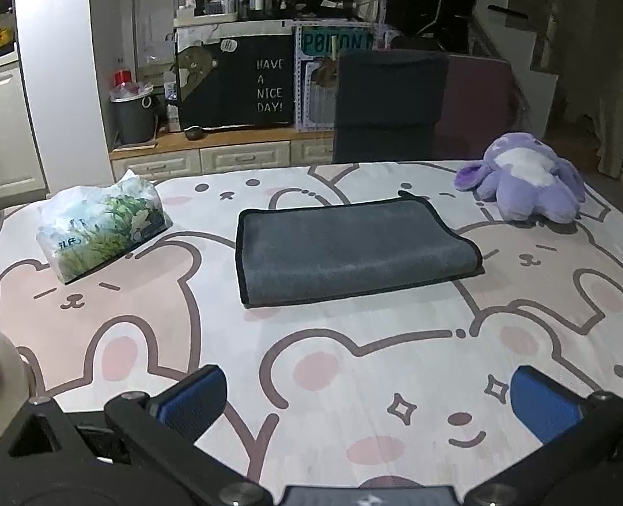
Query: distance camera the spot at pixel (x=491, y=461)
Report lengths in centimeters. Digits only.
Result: 32.4
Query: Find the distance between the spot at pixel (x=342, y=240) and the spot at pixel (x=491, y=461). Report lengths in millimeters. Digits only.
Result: 338
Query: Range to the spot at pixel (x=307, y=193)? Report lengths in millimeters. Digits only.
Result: 693
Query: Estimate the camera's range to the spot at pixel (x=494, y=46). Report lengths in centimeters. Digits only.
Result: 203.6
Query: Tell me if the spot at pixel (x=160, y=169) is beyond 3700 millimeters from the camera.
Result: Nope
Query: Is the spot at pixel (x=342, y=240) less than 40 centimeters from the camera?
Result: Nope
